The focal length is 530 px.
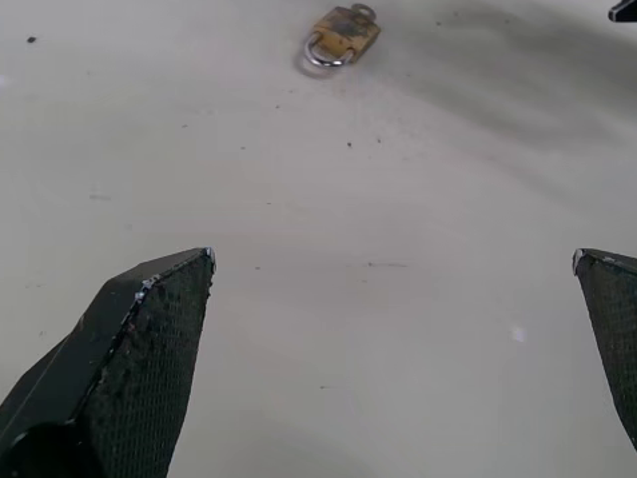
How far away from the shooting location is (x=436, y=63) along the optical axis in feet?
0.735

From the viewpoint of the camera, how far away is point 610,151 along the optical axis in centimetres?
21.5

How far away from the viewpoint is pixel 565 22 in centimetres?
26.5

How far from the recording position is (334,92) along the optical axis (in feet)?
0.660

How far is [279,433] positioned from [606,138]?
19.2 cm

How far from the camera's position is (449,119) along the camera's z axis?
0.206m

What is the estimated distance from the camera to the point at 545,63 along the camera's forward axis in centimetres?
24.0

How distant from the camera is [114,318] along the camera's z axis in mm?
69

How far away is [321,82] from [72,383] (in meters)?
0.164

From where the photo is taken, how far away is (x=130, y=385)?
0.068 metres

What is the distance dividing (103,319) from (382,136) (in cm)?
14.3

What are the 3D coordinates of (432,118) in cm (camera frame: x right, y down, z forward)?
(4.5, -4.8, 20.5)

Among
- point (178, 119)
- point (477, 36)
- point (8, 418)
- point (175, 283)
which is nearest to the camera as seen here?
point (8, 418)

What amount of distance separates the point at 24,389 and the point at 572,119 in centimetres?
22.5

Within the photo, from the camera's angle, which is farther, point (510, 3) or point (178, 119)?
point (510, 3)

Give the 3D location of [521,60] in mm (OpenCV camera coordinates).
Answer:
(94, -83, 238)

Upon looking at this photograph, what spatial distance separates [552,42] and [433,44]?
68mm

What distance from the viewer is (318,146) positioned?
7.27 inches

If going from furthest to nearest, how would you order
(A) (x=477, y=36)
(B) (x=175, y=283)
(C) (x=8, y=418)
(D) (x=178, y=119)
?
(A) (x=477, y=36) → (D) (x=178, y=119) → (B) (x=175, y=283) → (C) (x=8, y=418)

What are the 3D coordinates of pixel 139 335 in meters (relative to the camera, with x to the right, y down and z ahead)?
(-0.024, 0.013, 0.071)

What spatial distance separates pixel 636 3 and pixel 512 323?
131 mm

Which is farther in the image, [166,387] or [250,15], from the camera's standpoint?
[250,15]
